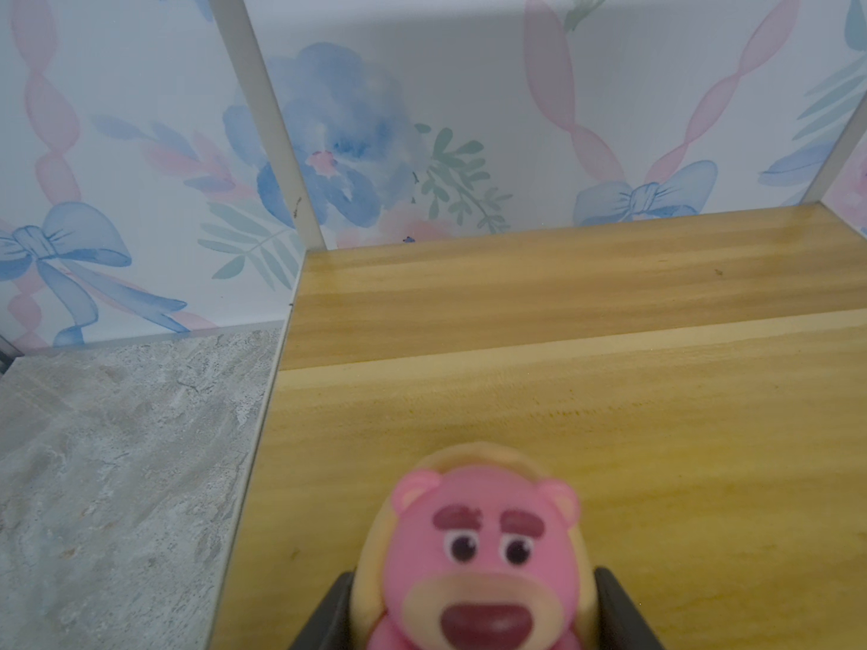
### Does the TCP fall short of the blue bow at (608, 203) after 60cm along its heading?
No

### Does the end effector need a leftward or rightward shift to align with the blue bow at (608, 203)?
Hmm, right.

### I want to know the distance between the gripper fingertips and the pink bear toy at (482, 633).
Looks like 0.034m.

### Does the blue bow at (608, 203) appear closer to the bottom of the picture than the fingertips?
No.

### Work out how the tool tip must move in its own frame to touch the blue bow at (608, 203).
Shift 0.138m right, 0.040m up and 0.362m forward.

